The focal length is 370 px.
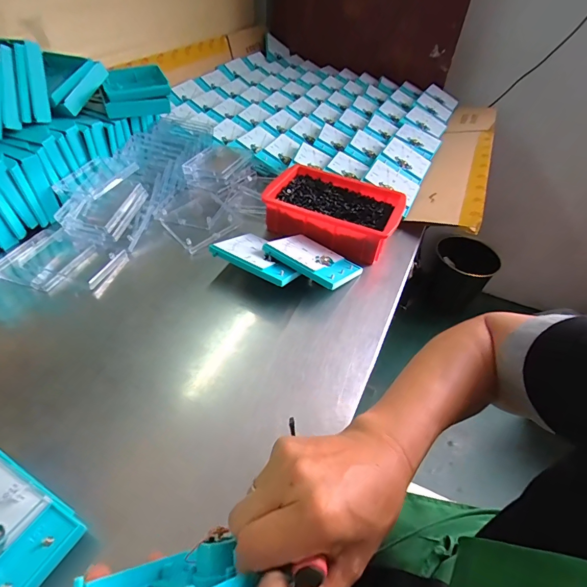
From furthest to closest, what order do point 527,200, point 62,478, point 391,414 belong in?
point 527,200 → point 62,478 → point 391,414

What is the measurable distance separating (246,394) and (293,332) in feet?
0.317

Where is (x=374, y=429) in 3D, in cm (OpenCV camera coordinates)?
(5.6, 9.5, 25.8)

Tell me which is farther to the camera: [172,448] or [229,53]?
[229,53]

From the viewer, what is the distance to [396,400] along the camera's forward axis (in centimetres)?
28.7

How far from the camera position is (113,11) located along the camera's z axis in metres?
0.698

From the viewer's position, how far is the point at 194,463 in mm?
344

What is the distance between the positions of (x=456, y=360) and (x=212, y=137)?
59.6cm

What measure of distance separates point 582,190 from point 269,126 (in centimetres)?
112.6

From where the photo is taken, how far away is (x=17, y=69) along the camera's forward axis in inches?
19.57

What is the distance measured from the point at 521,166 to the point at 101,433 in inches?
52.28

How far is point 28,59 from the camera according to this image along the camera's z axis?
50.4cm

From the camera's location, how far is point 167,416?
36.5 cm

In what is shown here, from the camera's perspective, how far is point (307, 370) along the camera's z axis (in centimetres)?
41.5

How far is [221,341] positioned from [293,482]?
0.816ft

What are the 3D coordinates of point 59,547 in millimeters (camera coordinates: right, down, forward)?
(-164, 179, 260)

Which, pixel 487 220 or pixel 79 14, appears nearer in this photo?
pixel 79 14

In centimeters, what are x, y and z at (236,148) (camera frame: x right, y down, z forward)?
(-10.6, -27.0, 68.9)

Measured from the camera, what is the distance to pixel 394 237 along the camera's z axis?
61.7 centimetres

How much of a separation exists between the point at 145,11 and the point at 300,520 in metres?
0.927

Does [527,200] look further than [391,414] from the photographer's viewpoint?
Yes

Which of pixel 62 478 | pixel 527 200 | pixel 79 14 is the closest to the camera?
pixel 62 478

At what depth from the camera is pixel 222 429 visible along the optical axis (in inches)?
14.42
